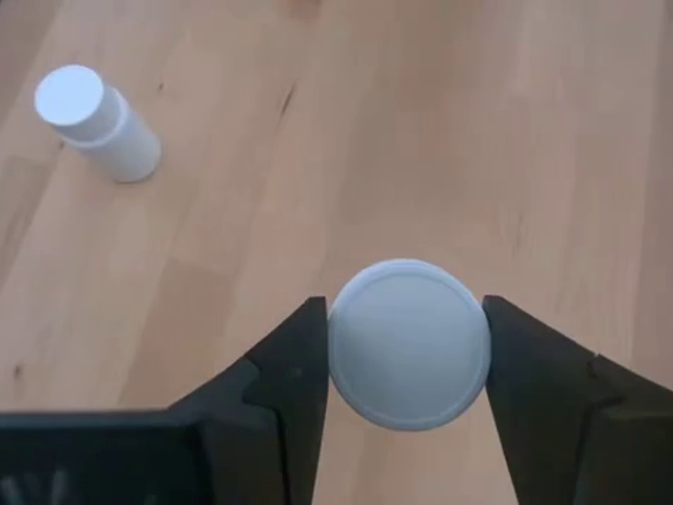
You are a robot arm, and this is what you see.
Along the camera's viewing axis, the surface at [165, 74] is 0.32 meters out.
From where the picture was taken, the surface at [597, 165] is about 0.29 meters away.
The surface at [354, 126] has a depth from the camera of 0.31 meters.
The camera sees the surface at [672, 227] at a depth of 0.28 meters.
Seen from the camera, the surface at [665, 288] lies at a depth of 0.27 meters.
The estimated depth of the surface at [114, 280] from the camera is 0.29 meters.
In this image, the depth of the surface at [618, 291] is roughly 0.27 meters.
